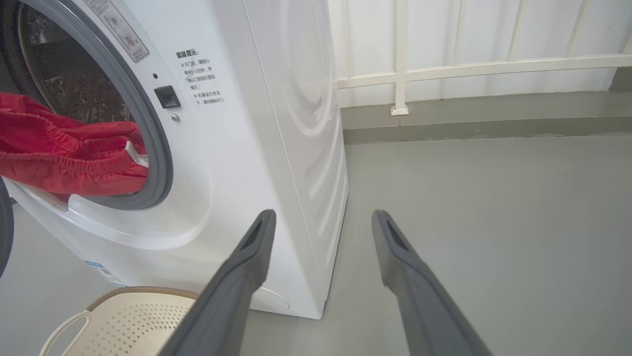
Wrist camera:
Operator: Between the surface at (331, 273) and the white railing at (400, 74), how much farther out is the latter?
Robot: Roughly 34 centimeters.
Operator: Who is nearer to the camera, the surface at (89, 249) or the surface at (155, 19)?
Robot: The surface at (155, 19).
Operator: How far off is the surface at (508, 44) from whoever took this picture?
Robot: Roughly 79 centimeters.
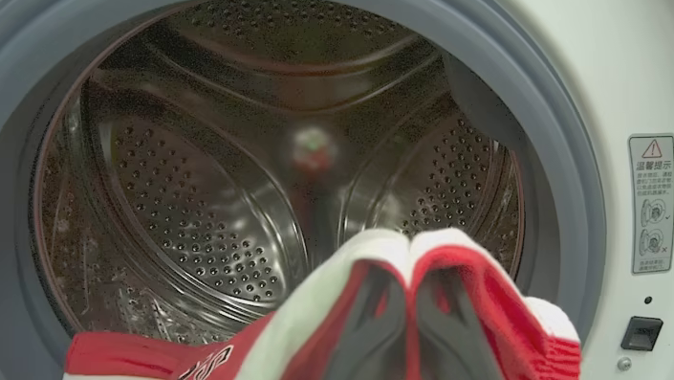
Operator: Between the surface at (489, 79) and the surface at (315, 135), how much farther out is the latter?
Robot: Roughly 30 centimeters.
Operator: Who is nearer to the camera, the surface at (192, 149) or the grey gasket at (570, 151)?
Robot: The grey gasket at (570, 151).
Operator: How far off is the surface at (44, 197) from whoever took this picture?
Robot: Roughly 29 centimeters.
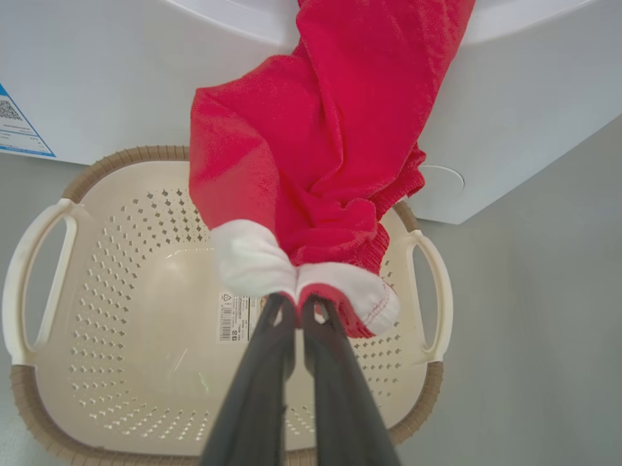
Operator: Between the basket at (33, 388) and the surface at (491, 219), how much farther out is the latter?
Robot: Roughly 30 centimeters.
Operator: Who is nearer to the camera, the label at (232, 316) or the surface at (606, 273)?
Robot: The label at (232, 316).
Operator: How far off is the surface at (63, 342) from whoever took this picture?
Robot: Roughly 22 centimeters.
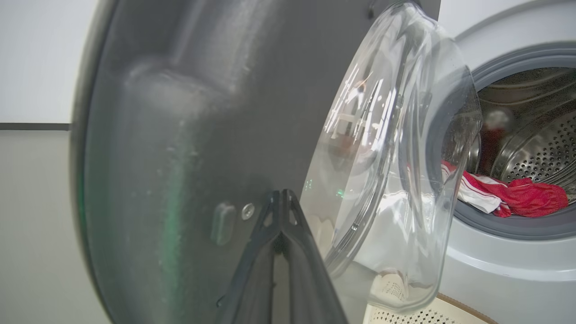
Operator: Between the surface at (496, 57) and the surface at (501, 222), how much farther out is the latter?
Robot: Roughly 8 centimeters.
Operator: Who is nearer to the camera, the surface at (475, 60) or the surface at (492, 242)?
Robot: The surface at (475, 60).
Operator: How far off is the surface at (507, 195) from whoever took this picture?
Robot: Roughly 42 centimeters.
